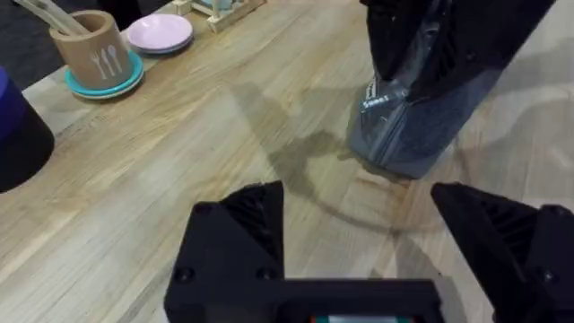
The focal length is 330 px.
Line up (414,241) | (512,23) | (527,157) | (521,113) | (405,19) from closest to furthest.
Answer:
(512,23), (405,19), (414,241), (527,157), (521,113)

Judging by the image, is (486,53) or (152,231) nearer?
(486,53)

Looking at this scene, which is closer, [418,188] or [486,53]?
[486,53]

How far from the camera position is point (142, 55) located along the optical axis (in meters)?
0.402

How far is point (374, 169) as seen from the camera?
0.306 metres

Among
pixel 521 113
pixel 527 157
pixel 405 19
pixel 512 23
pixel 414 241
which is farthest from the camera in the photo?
pixel 521 113

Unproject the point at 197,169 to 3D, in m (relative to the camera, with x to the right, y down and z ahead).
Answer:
(-0.080, 0.004, 0.301)

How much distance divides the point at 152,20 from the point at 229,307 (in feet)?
1.420

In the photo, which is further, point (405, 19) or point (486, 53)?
point (405, 19)

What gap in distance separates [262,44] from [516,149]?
12.21 inches

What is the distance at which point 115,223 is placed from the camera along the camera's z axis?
0.266 metres

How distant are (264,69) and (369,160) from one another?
7.05 inches

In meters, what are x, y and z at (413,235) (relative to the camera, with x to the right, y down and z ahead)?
(0.106, 0.058, 0.267)

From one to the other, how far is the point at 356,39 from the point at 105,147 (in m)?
0.328

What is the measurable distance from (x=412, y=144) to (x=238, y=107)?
18.1 centimetres

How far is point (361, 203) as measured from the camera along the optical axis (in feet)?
0.930

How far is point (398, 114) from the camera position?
25.9 centimetres

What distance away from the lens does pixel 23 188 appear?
28.4 cm

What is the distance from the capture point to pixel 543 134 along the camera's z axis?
1.112 ft

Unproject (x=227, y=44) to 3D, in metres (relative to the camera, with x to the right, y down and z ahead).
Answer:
(-0.073, -0.155, 0.420)

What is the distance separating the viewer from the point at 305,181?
29.6 centimetres

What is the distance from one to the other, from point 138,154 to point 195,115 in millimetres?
70

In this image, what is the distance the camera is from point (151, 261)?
0.815ft
